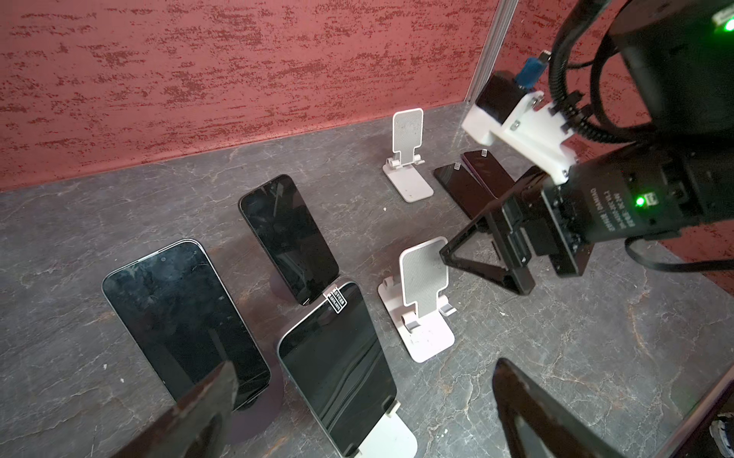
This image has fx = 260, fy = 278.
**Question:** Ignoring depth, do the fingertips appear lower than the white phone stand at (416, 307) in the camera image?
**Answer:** Yes.

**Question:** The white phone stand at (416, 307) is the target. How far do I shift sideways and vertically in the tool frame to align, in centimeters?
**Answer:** It's 7 centimeters to the right and 13 centimeters down.

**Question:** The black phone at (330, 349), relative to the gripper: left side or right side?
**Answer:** Should be left.

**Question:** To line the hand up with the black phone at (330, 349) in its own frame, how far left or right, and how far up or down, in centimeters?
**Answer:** To center the black phone at (330, 349) on the tool axis, the gripper moves 2 centimeters to the left and 7 centimeters down.

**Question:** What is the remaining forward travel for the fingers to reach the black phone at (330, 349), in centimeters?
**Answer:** 7 centimeters from the fingertips.

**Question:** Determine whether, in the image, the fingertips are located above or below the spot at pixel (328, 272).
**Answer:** The fingertips appear below the spot at pixel (328, 272) in the image.

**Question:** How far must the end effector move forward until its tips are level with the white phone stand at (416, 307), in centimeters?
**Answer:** 18 centimeters from the fingertips.

